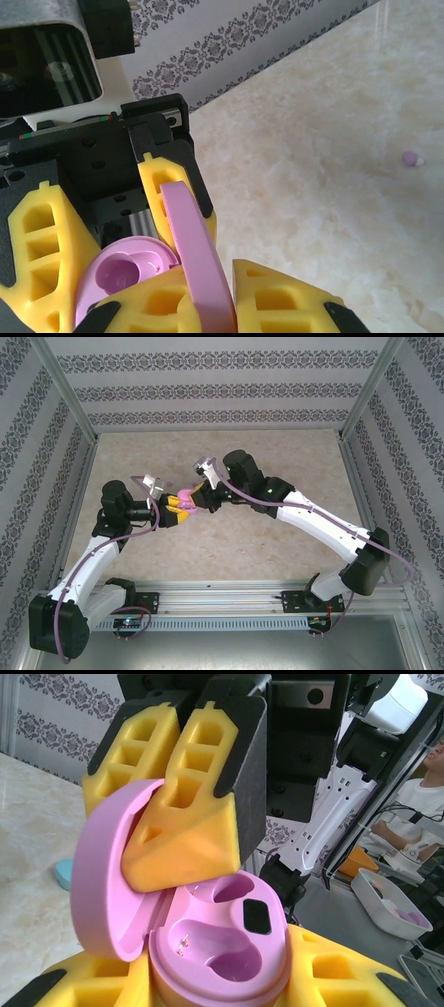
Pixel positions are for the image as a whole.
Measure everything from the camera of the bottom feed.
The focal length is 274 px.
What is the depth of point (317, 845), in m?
0.471
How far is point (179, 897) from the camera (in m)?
0.089
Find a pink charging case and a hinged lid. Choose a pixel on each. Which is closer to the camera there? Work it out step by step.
Pink charging case: pixel (222, 952), depth ≈ 8.0 cm
Hinged lid: pixel (103, 882), depth ≈ 5.6 cm
Depths: 5.6 < 8.0
Closer to the camera: hinged lid
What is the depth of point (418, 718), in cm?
36.0
